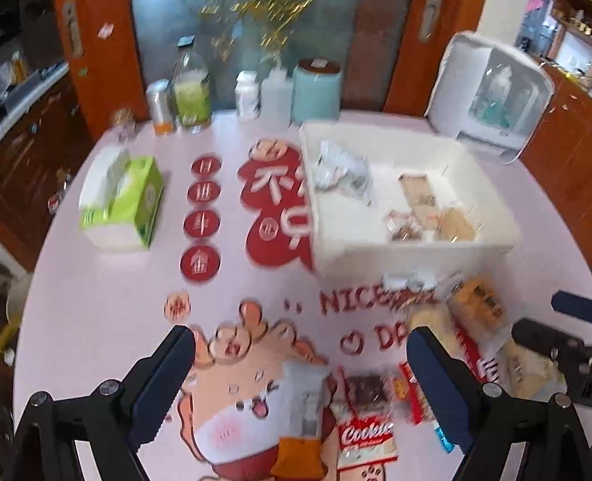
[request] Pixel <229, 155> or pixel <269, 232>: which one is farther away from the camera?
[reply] pixel <229, 155>
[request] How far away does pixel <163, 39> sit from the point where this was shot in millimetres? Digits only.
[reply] 447
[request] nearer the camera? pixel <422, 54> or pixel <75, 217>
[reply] pixel <75, 217>
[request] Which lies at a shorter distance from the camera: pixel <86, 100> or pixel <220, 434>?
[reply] pixel <220, 434>
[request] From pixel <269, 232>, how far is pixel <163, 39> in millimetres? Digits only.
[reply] 492
